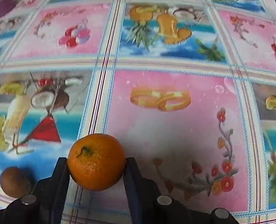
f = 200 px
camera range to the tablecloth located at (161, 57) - 20.1 cm
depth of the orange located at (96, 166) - 10.3 cm
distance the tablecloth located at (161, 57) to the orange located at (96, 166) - 13.9 cm
